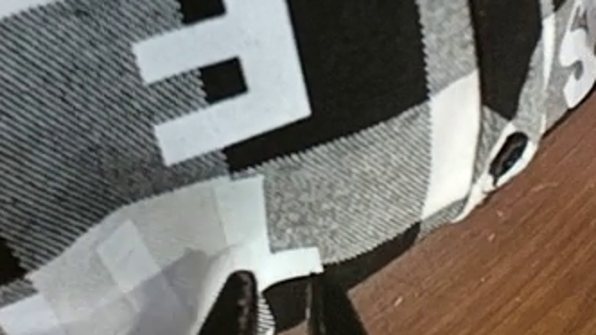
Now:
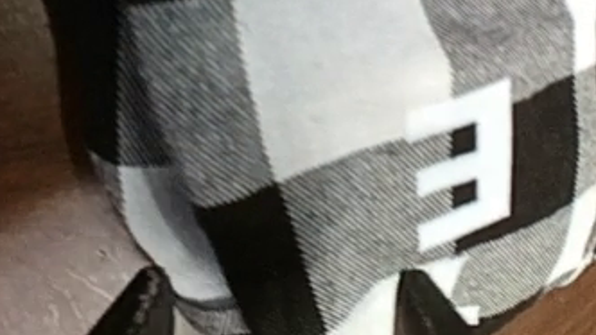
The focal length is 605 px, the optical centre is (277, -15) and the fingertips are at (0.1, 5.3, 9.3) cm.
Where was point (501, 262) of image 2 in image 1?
[324, 186]
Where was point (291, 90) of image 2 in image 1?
out of view
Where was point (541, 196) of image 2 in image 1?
[363, 87]
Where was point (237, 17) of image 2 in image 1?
out of view
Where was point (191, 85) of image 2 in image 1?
out of view
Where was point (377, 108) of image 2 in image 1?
out of view
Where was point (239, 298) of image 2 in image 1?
out of view
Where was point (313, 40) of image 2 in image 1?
out of view
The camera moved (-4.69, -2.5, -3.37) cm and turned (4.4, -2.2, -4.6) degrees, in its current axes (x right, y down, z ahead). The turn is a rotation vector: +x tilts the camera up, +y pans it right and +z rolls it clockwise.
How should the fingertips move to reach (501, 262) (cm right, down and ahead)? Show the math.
In image 1: (324, 186)
Lens distortion: too large to triangulate
Depth by eye: about 13.2 cm
Right of the camera: about 5.6 cm
Down from the camera: about 6.8 cm
From the fingertips = (right, down, depth) - fingertips = (5.6, 6.8, 13.2) - (0.1, 5.3, 9.3) = (5.5, 1.5, 3.9) cm
Between the fingers? no
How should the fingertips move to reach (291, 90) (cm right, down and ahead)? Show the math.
In image 1: out of view, so can't triangulate
Depth by eye: about 10.4 cm
Right of the camera = (x - centre x) * depth / focal length = (291 - 277) * 10.4 / 605 = 0.2 cm
Down from the camera = (y - centre y) * depth / focal length = (90 - (-15)) * 10.4 / 605 = 1.8 cm
From the fingertips = (right, down, depth) - fingertips = (0.2, 1.8, 10.4) - (0.1, 5.3, 9.3) = (0.1, -3.5, 1.1) cm
Between the fingers? no
